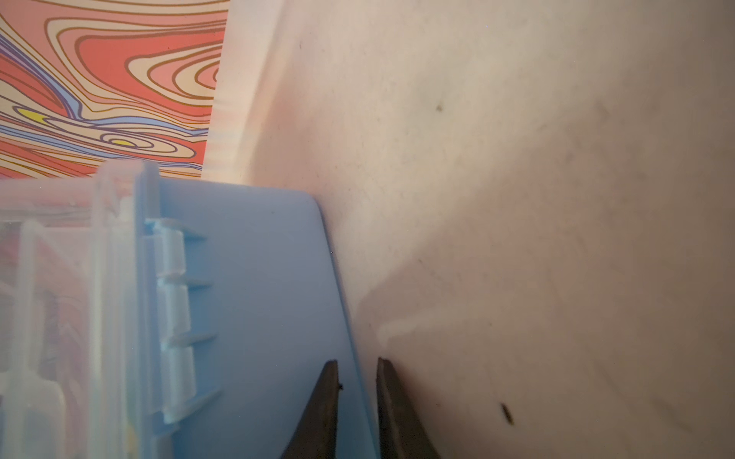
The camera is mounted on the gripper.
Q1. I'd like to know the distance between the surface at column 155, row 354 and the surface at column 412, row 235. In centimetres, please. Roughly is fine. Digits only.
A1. 8

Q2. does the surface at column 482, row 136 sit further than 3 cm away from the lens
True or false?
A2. true

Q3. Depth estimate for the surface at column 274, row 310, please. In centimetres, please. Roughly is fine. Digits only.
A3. 10

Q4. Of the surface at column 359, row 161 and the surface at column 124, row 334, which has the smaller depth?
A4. surface at column 124, row 334

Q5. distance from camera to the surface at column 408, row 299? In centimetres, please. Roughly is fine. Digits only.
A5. 9

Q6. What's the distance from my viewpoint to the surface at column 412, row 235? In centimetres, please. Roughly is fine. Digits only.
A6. 8

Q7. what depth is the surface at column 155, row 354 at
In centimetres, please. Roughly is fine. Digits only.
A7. 7

